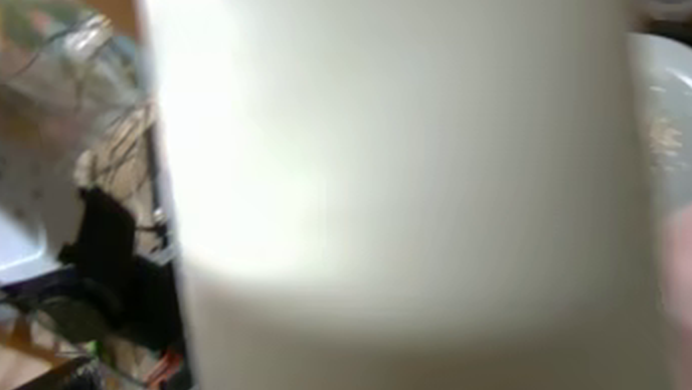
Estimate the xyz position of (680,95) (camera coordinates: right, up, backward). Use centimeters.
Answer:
(21.3, 6.3, -39.0)

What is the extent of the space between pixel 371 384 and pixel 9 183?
387mm

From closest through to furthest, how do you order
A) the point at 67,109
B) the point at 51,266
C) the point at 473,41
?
the point at 473,41, the point at 51,266, the point at 67,109

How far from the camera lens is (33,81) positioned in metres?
2.283

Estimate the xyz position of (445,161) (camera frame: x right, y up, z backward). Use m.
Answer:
(0.013, 0.004, -0.082)

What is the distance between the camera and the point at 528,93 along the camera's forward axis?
8.1 centimetres

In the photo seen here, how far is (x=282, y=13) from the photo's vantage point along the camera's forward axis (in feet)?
0.280

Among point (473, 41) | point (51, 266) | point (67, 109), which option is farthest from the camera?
point (67, 109)

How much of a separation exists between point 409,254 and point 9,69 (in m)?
2.468

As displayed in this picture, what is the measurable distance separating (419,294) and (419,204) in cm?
1.2

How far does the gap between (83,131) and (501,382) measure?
2562mm

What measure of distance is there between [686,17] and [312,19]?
427 millimetres

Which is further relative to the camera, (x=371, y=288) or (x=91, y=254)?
(x=91, y=254)

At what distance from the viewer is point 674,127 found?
38.3cm

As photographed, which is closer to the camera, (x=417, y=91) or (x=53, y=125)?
(x=417, y=91)

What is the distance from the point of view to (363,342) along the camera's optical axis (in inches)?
3.36

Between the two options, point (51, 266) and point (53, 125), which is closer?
point (51, 266)

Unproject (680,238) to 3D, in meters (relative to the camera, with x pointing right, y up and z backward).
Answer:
(0.169, -0.022, -0.314)

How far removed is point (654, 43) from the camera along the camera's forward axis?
1.329 ft

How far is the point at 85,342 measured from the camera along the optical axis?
49.1 centimetres

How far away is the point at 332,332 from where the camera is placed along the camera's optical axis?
87mm

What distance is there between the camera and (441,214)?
3.24 inches

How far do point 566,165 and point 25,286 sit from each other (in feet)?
1.436
